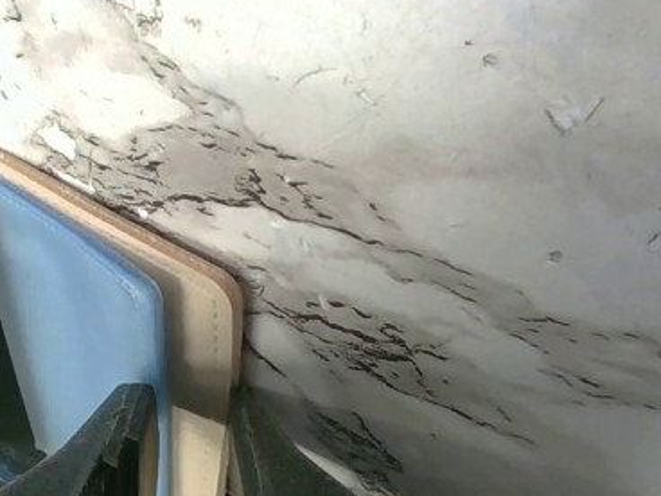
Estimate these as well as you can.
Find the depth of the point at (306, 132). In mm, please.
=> Approx. 105 millimeters.
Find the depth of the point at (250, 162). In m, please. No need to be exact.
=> Approx. 0.11 meters.
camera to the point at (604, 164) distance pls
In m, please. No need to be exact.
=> Approx. 0.09 meters.
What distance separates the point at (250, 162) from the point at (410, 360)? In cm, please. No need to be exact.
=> Approx. 4 centimeters.
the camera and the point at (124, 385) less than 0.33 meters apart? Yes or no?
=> Yes.
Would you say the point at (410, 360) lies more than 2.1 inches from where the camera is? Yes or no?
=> Yes.
